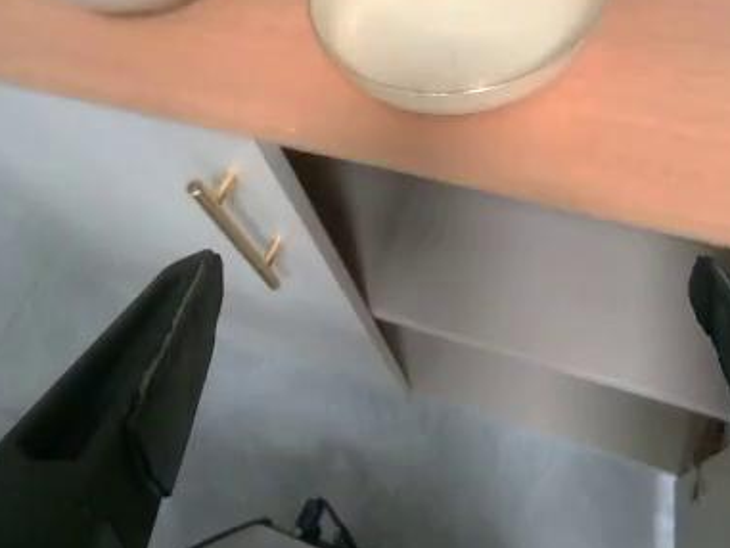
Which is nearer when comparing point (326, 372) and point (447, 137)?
point (447, 137)

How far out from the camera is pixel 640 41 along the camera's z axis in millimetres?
291

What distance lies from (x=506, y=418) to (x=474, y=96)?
26.91 inches

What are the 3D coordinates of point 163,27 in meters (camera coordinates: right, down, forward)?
(-0.115, -0.142, 0.374)

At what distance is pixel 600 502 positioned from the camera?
35.72 inches

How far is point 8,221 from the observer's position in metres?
0.740

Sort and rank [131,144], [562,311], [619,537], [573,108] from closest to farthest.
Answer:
[573,108]
[131,144]
[562,311]
[619,537]

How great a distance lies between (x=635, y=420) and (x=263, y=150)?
670 mm

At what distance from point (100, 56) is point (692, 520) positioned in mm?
750

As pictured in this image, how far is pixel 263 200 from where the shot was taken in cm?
45.0

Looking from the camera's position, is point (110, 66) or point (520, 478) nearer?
point (110, 66)

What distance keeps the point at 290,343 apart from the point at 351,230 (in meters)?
0.268

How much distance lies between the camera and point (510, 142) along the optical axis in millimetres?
285

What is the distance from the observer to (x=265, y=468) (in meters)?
1.047

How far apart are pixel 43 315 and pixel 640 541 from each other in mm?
883

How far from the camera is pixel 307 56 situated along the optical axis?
33.6 cm

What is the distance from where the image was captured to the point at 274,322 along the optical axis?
31.01 inches

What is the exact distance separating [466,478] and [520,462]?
8.7cm

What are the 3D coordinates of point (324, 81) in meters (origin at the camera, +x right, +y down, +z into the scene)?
(-0.020, -0.099, 0.327)

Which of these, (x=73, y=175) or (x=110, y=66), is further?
(x=73, y=175)

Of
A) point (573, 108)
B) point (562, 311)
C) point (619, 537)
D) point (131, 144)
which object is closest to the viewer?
point (573, 108)

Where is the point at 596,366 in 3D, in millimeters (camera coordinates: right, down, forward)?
(219, 88, 576)

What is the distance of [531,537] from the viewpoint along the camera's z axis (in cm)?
91.4
